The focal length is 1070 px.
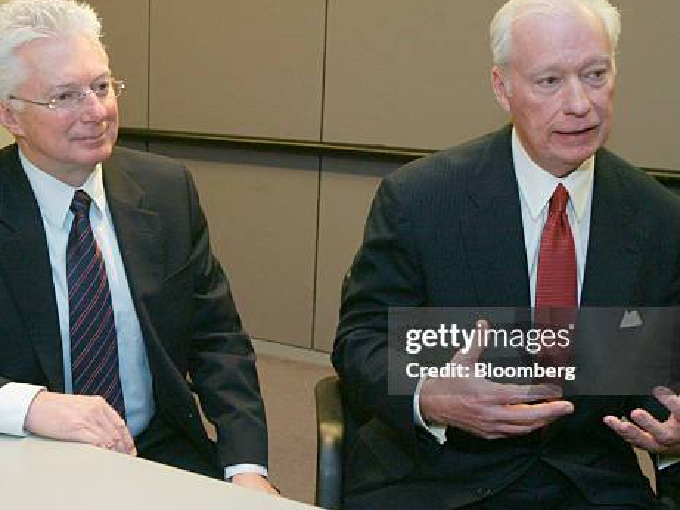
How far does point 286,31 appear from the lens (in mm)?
4977

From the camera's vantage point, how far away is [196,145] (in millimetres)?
5311

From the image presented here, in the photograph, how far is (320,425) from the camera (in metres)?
2.07

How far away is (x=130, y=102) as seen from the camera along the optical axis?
18.2ft

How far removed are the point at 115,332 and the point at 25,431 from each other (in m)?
0.43

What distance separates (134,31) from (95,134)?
135 inches

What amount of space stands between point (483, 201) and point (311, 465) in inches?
78.1

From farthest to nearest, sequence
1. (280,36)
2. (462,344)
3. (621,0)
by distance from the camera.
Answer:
1. (280,36)
2. (621,0)
3. (462,344)

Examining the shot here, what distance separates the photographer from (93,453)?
1698 mm

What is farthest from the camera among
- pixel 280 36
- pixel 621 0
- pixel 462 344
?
pixel 280 36

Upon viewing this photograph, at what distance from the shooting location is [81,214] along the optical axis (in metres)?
2.20

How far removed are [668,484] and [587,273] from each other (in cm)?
43

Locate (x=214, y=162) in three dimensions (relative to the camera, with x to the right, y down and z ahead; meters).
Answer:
(-0.62, -0.46, 5.31)

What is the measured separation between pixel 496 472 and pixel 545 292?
36 centimetres

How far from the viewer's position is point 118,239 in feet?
7.31

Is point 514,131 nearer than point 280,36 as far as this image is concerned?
Yes

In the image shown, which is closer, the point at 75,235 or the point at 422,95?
the point at 75,235

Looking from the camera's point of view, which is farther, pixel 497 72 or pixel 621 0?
pixel 621 0

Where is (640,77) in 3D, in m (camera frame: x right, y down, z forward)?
(1.15, -0.68, 4.13)

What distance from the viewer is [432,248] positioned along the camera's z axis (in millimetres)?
2110

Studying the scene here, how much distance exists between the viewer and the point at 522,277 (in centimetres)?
207

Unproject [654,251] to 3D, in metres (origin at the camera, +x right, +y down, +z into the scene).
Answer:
(0.62, -0.01, 2.13)

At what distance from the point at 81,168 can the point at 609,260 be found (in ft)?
3.56
